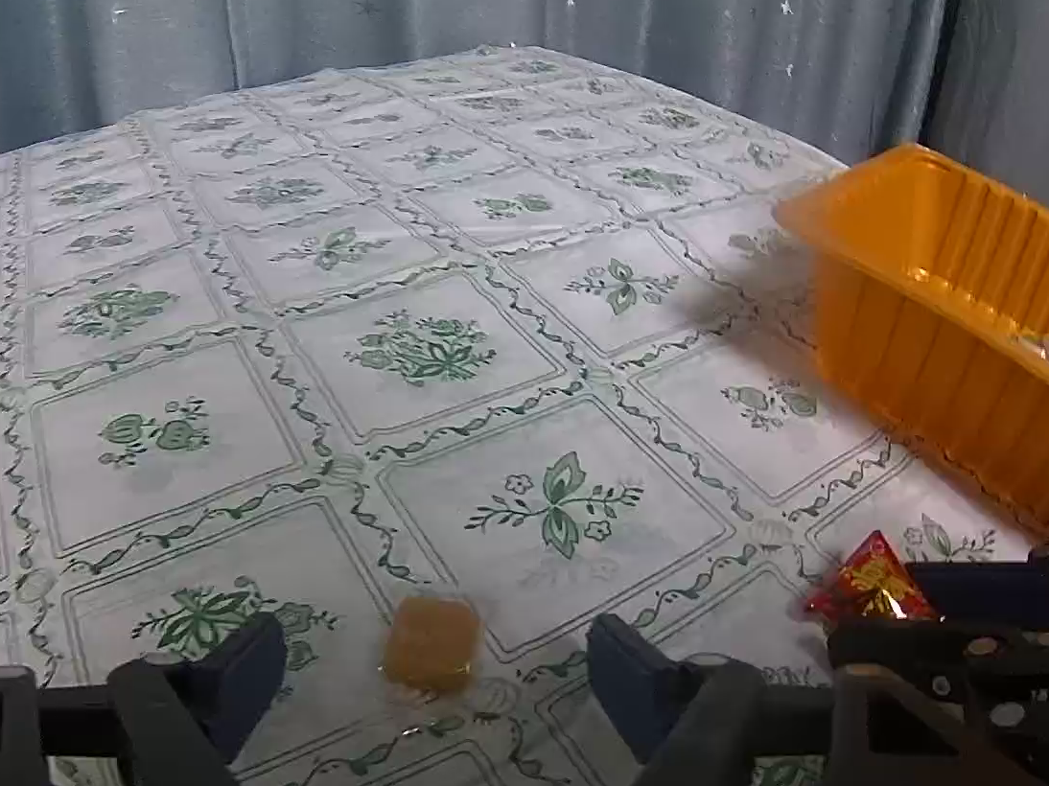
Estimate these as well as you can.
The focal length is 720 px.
For the tray at (935, 326) and the packet at (873, 585), whose distance to the camera is larger? Answer: the tray
the small brown candy at (431, 637) vs the floral tablecloth at (168, 307), which is further away Answer: the floral tablecloth
I'm curious how wide the small brown candy at (431, 637) is. Answer in millimetres. Answer: about 22 millimetres
How far from the small brown candy at (431, 637) is the packet at (873, 585) in millimetres? Answer: about 119 millimetres
